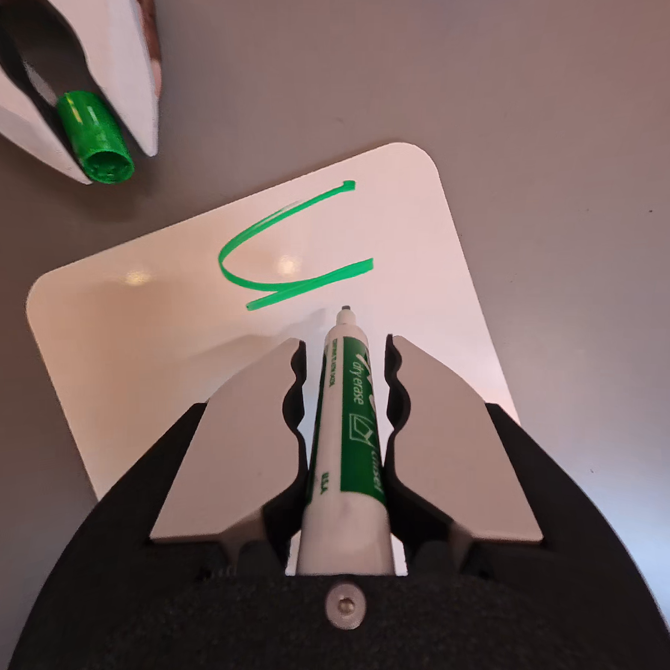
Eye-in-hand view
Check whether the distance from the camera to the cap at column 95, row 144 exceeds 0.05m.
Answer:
yes
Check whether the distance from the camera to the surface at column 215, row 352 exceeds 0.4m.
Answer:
no
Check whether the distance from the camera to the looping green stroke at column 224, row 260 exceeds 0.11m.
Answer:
yes
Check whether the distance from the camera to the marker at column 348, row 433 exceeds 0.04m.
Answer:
yes
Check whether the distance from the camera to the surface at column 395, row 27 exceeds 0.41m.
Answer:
no
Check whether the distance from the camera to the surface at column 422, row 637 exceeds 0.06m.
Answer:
no
